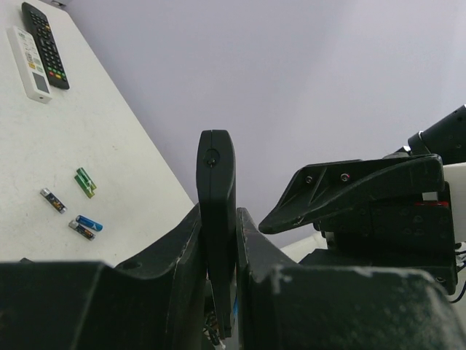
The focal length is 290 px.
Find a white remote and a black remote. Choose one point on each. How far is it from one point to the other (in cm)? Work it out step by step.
White remote: pixel (28, 61), depth ≈ 48.7 cm
Black remote: pixel (36, 22), depth ≈ 55.9 cm
Gap in the image plane ≈ 11.3 cm
Depth gap = 55.9 - 48.7 = 7.2 cm
Total distance = sqrt(gap in the image plane^2 + depth gap^2) = sqrt(11.3^2 + 7.2^2) = 13.4 cm
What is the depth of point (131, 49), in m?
0.776
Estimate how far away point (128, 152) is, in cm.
66.5
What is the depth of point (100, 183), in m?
0.525
